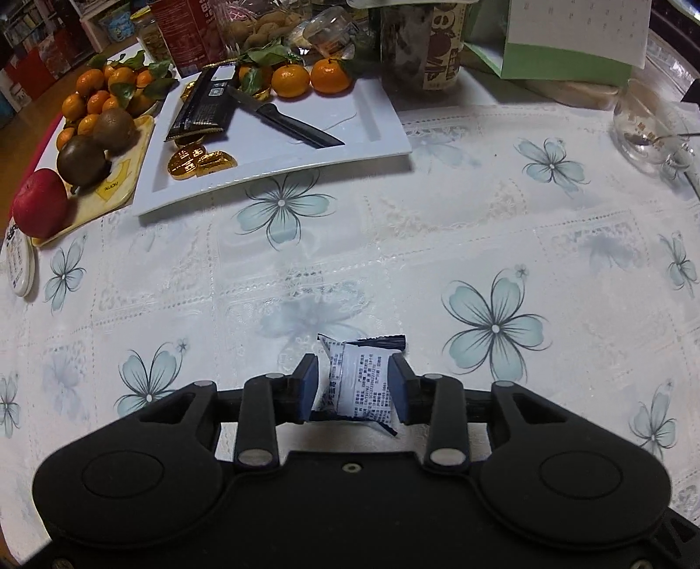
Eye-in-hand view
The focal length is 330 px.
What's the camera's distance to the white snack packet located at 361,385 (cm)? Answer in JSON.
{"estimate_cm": 17.4}
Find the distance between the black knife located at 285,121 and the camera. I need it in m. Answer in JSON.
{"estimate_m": 0.269}
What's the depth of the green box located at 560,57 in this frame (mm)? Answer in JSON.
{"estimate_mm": 238}
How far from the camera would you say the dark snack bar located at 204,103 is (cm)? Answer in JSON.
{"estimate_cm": 27.7}
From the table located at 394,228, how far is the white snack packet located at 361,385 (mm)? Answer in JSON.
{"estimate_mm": 119}
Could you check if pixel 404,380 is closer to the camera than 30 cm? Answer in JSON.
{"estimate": true}
